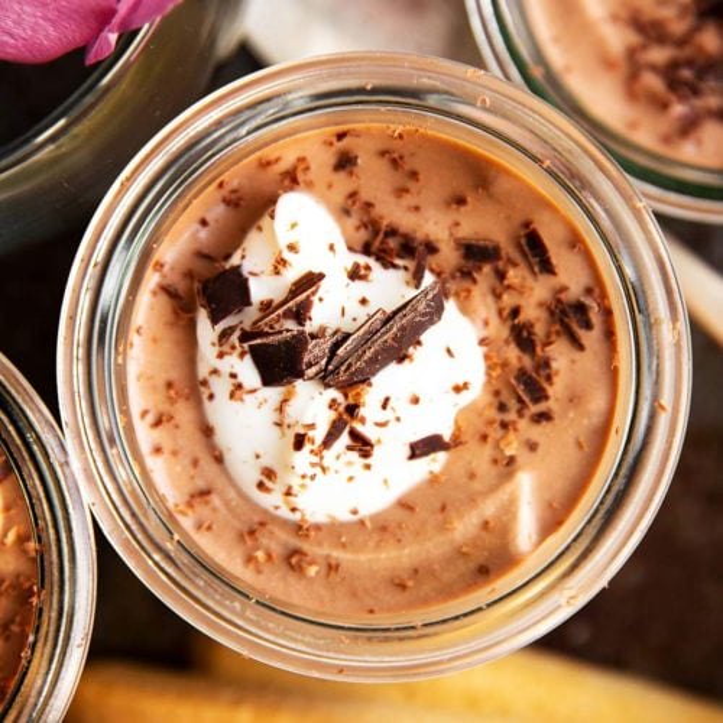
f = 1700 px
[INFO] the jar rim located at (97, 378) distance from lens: 232 mm
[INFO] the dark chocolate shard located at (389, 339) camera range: 220 mm
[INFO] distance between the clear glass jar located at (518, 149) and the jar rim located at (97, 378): 66 mm
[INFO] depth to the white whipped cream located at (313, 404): 222 mm
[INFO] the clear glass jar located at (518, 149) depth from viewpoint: 237 mm
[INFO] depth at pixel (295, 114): 235 mm
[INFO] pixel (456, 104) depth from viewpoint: 235 mm
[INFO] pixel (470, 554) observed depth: 234 mm
